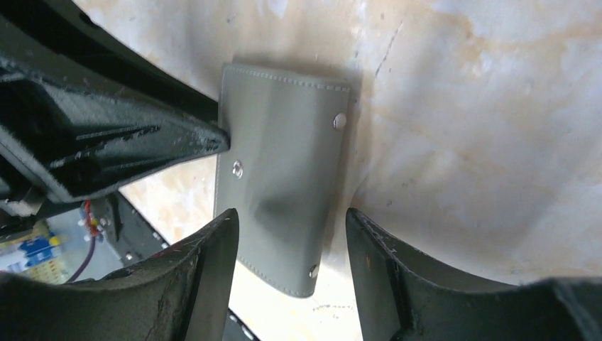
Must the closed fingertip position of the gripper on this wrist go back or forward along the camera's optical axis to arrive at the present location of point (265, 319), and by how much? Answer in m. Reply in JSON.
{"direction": "forward", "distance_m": 0.089}

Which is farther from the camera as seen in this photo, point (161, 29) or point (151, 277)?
point (161, 29)

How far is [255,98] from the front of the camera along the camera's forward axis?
144 millimetres

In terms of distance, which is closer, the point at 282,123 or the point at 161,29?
the point at 282,123

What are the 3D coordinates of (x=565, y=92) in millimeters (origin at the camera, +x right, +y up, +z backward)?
(77, 23, -88)

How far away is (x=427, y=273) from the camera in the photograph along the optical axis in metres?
0.076

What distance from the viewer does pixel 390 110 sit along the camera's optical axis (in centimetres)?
12.2

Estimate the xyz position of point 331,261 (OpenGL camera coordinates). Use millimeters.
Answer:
(17, -49, -170)

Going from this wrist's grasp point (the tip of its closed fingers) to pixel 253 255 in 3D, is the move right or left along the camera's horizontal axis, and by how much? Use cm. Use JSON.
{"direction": "left", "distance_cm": 2.3}

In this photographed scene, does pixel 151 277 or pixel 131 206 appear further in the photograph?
pixel 131 206

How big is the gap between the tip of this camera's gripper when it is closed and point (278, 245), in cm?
1.8

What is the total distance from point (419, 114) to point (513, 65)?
0.032 m

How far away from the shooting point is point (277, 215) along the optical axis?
0.150 metres

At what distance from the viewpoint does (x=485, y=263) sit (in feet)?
0.386

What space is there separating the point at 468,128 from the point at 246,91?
0.097m

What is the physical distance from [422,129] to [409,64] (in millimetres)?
25

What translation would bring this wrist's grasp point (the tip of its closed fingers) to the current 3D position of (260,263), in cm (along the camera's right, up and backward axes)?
(-1.8, -2.8, -1.7)

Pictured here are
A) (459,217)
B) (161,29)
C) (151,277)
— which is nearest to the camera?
(151,277)

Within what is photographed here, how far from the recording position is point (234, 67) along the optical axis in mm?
151

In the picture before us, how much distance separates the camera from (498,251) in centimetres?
11.3

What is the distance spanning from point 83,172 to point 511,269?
0.191 m

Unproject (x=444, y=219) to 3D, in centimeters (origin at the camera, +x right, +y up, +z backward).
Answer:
(5.7, -1.9, -12.3)

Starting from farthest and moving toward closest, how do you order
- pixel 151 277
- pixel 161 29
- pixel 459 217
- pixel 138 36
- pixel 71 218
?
pixel 71 218
pixel 138 36
pixel 161 29
pixel 459 217
pixel 151 277

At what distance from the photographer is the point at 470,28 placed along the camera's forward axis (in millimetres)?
97

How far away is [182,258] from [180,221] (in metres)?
0.207

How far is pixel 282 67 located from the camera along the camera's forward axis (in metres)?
0.150

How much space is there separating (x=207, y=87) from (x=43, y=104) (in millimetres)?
86
